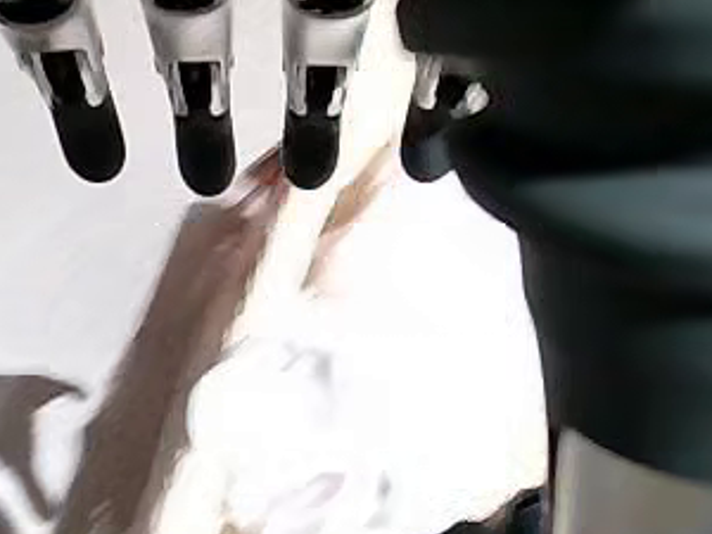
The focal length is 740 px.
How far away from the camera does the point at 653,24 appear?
58 millimetres

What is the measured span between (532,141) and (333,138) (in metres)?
0.13

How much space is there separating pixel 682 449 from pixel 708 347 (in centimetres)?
1.3

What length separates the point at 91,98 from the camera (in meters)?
0.16

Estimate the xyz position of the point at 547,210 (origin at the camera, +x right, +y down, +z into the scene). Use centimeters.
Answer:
(1.6, -0.4, 7.0)

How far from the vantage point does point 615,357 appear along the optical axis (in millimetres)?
78

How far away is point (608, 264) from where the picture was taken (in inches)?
2.82

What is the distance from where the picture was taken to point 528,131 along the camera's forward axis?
6.9 centimetres

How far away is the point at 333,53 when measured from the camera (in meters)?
0.17

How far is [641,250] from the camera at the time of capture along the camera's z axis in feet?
0.22

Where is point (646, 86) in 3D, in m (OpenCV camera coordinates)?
(0.020, -0.012, 0.061)

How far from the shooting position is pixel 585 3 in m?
0.06

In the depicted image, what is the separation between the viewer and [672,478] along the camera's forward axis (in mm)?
82

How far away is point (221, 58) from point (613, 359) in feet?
0.41

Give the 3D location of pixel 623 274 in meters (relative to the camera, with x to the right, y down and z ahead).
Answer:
(0.023, 0.001, 0.072)
